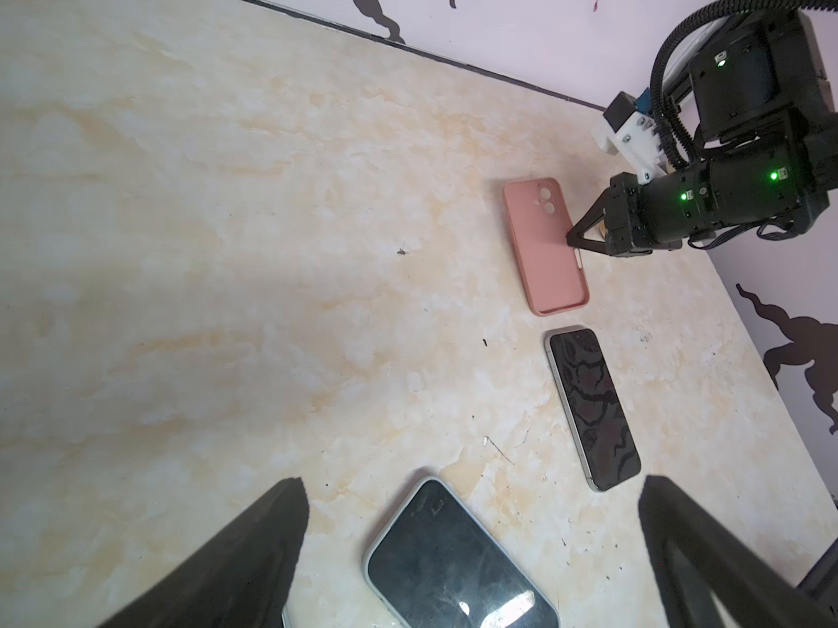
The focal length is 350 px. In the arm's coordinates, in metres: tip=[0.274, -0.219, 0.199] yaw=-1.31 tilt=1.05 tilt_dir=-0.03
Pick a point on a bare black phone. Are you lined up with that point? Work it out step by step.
Bare black phone: at (595, 408)
Where the gripper would land if lowered straight down: (352, 508)
Error right in the image ~ 0.231 m
Error up in the image ~ 0.084 m
Image right, in the arm's axes = (cos(yaw), sin(yaw)) = (cos(-1.31), sin(-1.31)) = (0.258, -0.966)
Image up, in the arm's axes = (-sin(yaw), cos(yaw)) = (0.966, 0.258)
Move = error right * image right + error up * image up = 0.231 * (0.258, -0.966) + 0.084 * (0.966, 0.258) = (0.141, -0.201) m
Goal = tip + move = (0.274, -0.219) + (0.141, -0.201) = (0.415, -0.420) m
Distance to move = sqrt(0.141**2 + (-0.201)**2) = 0.246 m
Lined up (within 0.02 m)? 0.246 >= 0.02, so no
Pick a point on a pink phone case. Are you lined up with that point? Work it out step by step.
Pink phone case: at (545, 256)
Where the gripper would land if lowered straight down: (352, 508)
Error right in the image ~ 0.182 m
Error up in the image ~ 0.243 m
Image right, in the arm's axes = (cos(yaw), sin(yaw)) = (cos(-1.31), sin(-1.31)) = (0.258, -0.966)
Image up, in the arm's axes = (-sin(yaw), cos(yaw)) = (0.966, 0.258)
Move = error right * image right + error up * image up = 0.182 * (0.258, -0.966) + 0.243 * (0.966, 0.258) = (0.282, -0.113) m
Goal = tip + move = (0.274, -0.219) + (0.282, -0.113) = (0.556, -0.332) m
Distance to move = sqrt(0.282**2 + (-0.113)**2) = 0.304 m
Lined up (within 0.02 m)? 0.304 >= 0.02, so no
